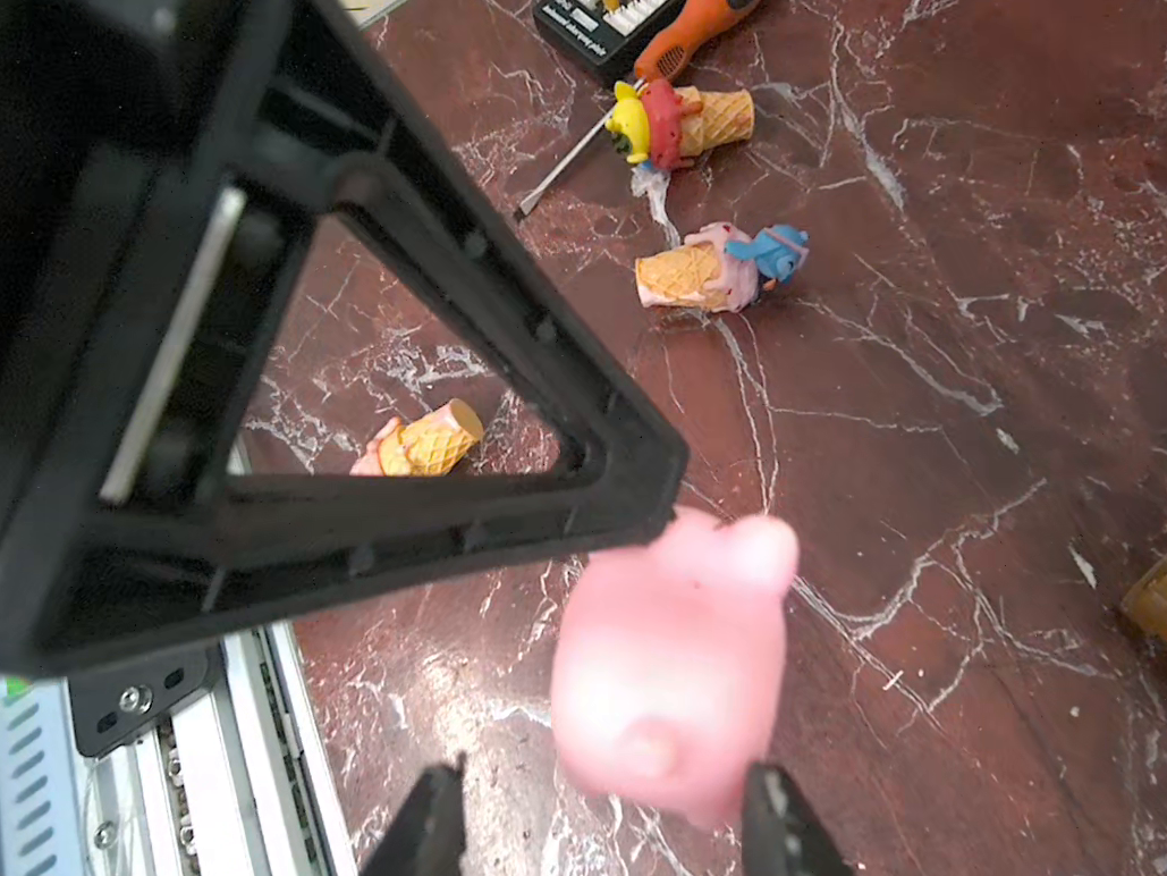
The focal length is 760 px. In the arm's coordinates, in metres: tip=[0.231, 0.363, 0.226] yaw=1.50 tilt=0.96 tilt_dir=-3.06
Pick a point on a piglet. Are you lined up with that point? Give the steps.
Piglet: at (670, 648)
Spot straight below the gripper: (600, 802)
Gap right in the picture ~ 0.010 m
Gap up in the picture ~ 0.017 m
Picture right, in the arm's axes = (cos(yaw), sin(yaw)) = (cos(1.50), sin(1.50)) = (0.071, 0.997)
Picture up, in the arm's axes = (-sin(yaw), cos(yaw)) = (-0.997, 0.071)
Move = gap right * picture right + gap up * picture up = 0.010 * (0.071, 0.997) + 0.017 * (-0.997, 0.071) = (-0.016, 0.011) m
New position = tip + move = (0.231, 0.363) + (-0.016, 0.011) = (0.215, 0.374) m
Length of the move = sqrt((-0.016)**2 + 0.011**2) = 0.019 m
Lined up (within 0.02 m)? 0.019 < 0.02, so yes
